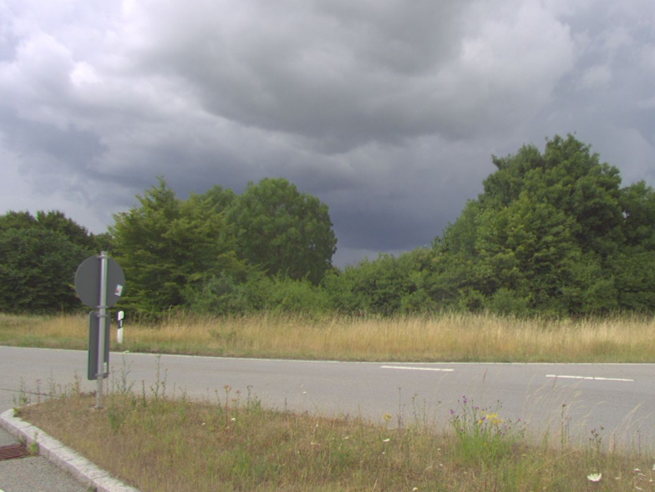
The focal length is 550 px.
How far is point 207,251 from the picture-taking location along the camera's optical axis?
84.8ft

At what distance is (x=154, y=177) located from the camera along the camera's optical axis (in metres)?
25.8

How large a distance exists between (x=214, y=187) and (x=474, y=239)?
19595 millimetres

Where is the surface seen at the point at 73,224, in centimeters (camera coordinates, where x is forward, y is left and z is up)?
(5008, 2155, 170)

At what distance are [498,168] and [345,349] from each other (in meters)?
20.6

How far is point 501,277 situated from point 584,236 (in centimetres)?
592

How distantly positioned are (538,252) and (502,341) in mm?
12049

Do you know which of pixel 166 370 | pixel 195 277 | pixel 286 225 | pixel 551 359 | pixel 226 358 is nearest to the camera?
pixel 166 370

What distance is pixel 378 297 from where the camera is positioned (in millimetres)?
25223

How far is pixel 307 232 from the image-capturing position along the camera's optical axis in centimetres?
3040

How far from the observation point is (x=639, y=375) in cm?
933

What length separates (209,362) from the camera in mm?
12261

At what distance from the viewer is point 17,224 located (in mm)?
47136

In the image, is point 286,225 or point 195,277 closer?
point 195,277

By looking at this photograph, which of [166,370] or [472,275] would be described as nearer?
[166,370]

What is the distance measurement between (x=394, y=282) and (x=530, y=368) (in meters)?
14.6

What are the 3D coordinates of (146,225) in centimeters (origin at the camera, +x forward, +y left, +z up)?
(2593, 806, 86)

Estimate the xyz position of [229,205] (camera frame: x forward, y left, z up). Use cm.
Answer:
(3826, 646, 259)

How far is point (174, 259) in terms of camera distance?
26.6 m

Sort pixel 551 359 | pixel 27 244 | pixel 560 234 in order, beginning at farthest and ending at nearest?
pixel 27 244, pixel 560 234, pixel 551 359

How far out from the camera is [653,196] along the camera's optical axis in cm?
2774

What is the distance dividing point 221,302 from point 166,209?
553 cm
